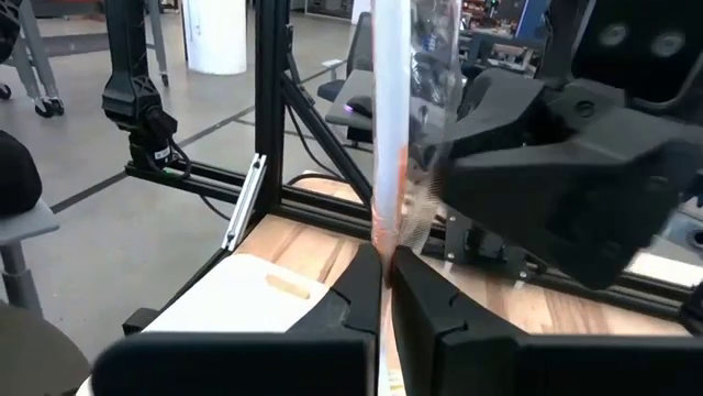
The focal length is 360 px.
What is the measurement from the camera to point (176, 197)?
2.01 m

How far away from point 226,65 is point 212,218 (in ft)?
9.09

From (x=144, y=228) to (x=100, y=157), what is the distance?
0.86m

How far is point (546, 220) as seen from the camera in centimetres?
11.0

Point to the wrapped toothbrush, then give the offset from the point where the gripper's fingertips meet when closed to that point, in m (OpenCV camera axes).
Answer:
(383,238), offset (-0.001, -0.008, -0.010)

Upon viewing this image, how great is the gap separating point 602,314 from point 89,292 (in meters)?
1.65

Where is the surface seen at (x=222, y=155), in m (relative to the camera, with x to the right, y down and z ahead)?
(-0.918, -0.314, 2.541)

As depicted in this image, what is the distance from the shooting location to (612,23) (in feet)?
0.47

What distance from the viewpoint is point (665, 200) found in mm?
110

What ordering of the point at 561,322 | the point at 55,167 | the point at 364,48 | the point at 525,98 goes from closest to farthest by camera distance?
the point at 525,98 < the point at 561,322 < the point at 55,167 < the point at 364,48

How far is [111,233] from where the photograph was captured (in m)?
1.68

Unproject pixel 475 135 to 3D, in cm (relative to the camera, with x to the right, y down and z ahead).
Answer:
(3.9, -2.0, 11.2)

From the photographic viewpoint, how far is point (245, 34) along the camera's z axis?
4.08 m

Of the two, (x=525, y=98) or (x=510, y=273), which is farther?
(x=510, y=273)

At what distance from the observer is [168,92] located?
138.16 inches

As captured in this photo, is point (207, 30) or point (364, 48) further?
point (207, 30)

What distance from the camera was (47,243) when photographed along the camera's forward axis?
61.90 inches

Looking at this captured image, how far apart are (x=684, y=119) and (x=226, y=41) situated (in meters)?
4.40
